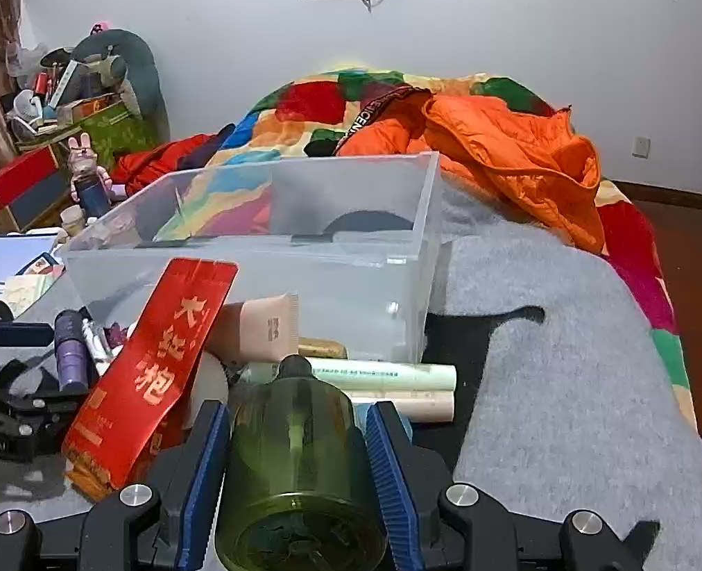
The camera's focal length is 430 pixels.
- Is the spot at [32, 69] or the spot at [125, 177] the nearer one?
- The spot at [125, 177]
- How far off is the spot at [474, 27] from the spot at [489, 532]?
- 180 centimeters
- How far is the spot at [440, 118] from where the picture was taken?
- 52 centimeters
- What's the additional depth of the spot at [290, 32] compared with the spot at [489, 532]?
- 149 centimeters
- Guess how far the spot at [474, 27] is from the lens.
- 144 centimeters
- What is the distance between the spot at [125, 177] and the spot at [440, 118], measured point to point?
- 110 centimeters
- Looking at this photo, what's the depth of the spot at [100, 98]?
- 153 centimeters
